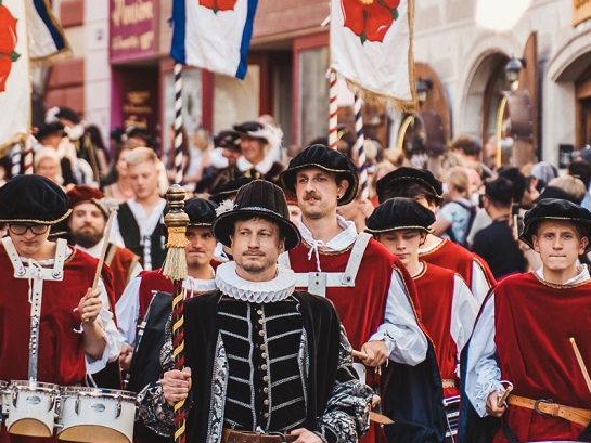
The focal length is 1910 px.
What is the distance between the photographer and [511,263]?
11662 mm

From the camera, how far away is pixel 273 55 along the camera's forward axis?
27931mm

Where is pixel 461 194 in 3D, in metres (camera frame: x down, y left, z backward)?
(-0.20, -1.20, -13.85)

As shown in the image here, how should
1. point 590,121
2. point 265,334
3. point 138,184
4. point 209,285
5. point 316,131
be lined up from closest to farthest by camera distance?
point 265,334 < point 209,285 < point 138,184 < point 590,121 < point 316,131

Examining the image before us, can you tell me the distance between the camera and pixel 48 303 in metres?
8.11

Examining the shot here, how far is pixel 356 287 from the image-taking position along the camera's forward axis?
7866mm

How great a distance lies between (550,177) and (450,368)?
658 centimetres

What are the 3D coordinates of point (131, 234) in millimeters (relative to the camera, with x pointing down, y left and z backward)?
(84, 1057, -12324)

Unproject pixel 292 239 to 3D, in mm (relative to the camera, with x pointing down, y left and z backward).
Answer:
(66, 12, -6874)

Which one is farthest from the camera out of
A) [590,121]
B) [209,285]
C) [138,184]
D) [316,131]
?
[316,131]

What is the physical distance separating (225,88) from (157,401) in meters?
21.7

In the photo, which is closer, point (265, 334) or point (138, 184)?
point (265, 334)

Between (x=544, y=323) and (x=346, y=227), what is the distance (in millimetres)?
934

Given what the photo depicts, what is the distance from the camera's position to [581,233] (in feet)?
25.6

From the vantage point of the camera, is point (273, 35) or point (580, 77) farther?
point (273, 35)

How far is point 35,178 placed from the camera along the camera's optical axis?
8115 mm

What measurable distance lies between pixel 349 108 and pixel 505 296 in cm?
1751

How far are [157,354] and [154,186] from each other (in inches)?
171

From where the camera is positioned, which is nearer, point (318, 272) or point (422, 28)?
point (318, 272)

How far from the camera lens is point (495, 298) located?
25.8 feet

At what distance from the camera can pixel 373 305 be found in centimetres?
788

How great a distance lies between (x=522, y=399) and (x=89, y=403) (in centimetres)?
173

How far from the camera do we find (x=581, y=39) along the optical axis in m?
20.8
